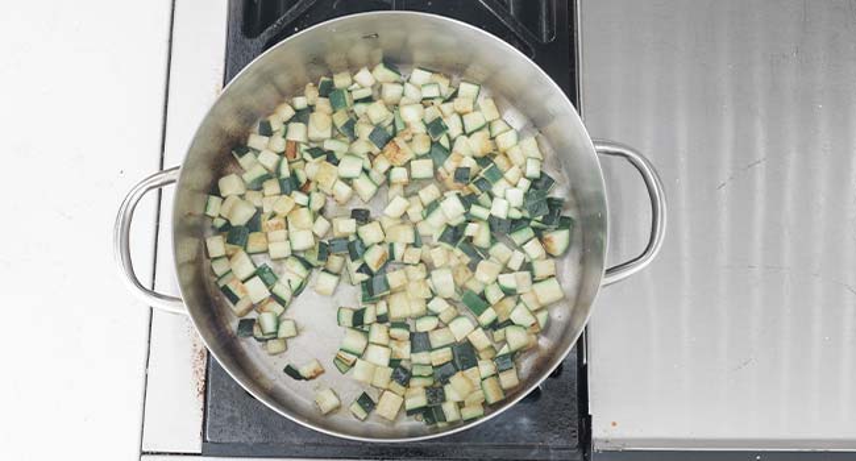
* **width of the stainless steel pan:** 35 cm.
